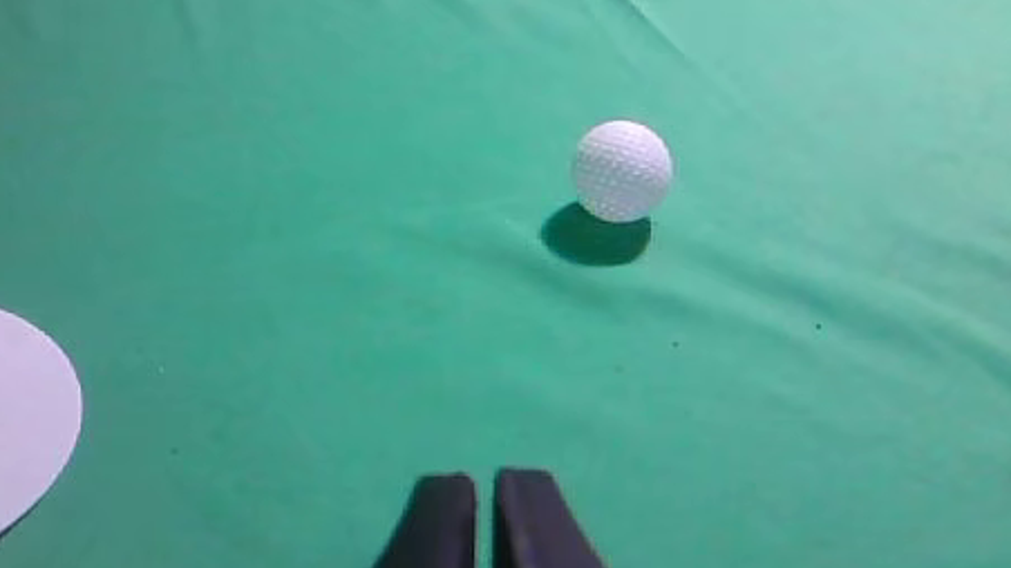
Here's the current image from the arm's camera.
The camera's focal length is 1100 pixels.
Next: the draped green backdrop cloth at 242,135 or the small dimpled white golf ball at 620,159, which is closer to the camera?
small dimpled white golf ball
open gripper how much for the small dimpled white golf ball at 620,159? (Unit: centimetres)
3.8
